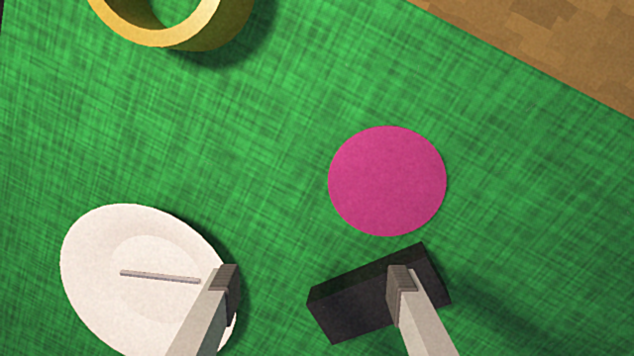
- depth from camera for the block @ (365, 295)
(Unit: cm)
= 25.6
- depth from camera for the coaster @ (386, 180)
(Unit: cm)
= 24.6
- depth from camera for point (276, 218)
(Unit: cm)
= 27.5
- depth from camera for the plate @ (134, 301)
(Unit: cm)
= 32.2
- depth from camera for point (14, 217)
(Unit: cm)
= 31.9
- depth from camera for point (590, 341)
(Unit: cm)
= 26.3
